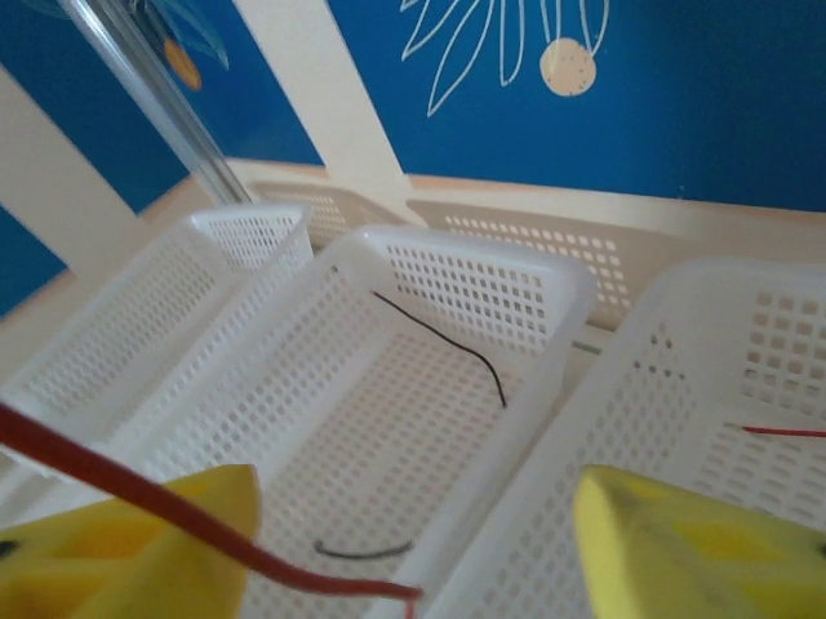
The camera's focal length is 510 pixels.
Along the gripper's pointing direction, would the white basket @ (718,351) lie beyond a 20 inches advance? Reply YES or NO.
NO
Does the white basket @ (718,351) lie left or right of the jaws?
Easy: right.
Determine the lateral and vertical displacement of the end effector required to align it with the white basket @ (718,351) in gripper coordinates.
It's 7.3 inches to the right and 3.5 inches down.
